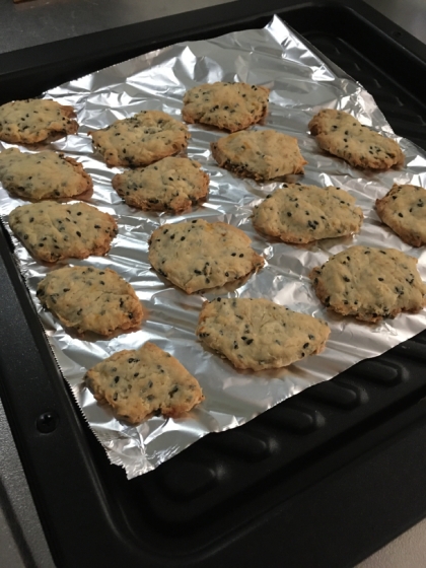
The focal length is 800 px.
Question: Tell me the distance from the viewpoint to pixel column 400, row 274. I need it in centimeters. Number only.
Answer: 38.3

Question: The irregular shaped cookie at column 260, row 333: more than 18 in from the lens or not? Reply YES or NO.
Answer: NO.

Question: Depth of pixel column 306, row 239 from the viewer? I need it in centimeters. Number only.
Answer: 40.3

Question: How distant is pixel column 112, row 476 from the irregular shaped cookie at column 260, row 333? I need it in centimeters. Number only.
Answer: 9.2

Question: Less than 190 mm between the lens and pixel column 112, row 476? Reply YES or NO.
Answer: NO.

